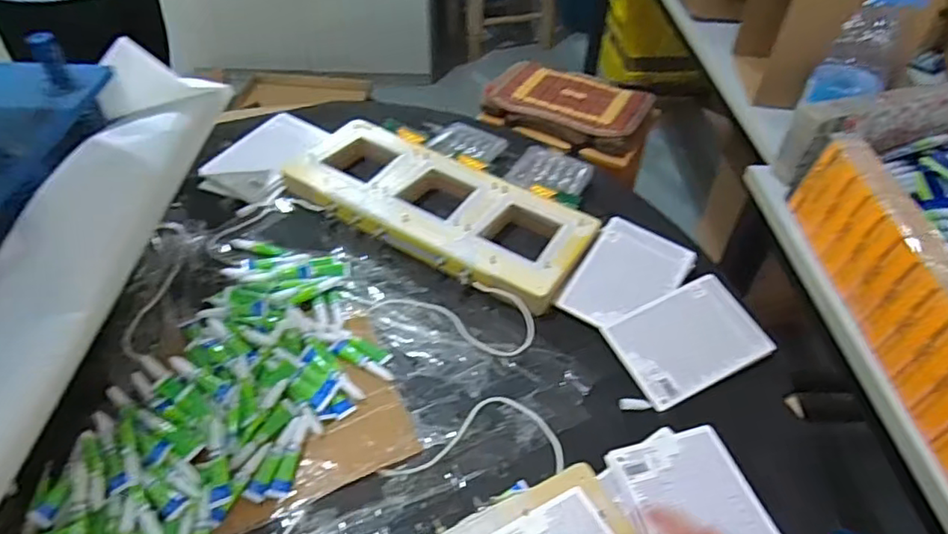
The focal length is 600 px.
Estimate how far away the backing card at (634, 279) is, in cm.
75.2
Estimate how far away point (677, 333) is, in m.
0.696
